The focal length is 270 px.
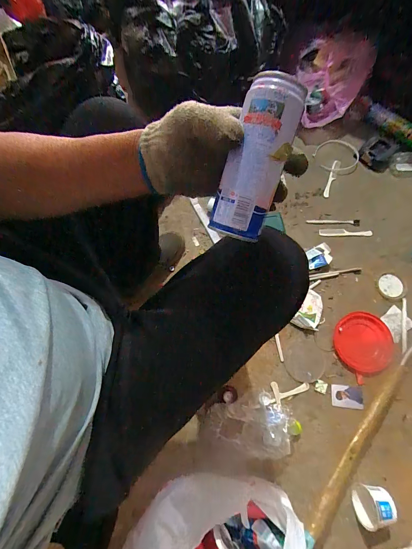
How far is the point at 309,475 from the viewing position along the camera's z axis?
2.154 feet

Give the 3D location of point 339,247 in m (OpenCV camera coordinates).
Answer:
(0.412, -0.084, 0.832)

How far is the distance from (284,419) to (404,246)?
0.610 metres

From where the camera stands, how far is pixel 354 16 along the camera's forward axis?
60.3 cm

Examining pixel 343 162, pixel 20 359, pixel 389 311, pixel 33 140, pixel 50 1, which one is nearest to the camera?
pixel 20 359

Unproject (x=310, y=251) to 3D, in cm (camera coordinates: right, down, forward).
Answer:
(31.9, -7.0, 81.9)

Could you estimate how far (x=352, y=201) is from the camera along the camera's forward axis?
0.855m

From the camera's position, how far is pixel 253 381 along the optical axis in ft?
2.371

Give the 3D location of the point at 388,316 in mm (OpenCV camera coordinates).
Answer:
(512, 117, 756)

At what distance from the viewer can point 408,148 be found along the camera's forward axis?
0.825 m

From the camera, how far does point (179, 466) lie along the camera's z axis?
26.59 inches

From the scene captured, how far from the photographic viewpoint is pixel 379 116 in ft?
2.686

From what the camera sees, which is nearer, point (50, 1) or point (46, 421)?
point (46, 421)

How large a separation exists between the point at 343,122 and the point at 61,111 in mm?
785

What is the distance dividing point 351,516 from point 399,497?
0.398 feet

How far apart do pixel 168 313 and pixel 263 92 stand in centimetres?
28.7

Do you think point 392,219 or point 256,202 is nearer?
point 256,202

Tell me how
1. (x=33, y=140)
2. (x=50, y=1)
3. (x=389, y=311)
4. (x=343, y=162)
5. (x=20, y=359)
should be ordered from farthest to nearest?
(x=343, y=162)
(x=389, y=311)
(x=50, y=1)
(x=33, y=140)
(x=20, y=359)

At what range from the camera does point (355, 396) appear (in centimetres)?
69.5

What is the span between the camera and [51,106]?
1.665 ft

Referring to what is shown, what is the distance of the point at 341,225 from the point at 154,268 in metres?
0.655

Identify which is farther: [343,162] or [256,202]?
[343,162]

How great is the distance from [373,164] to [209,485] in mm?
985
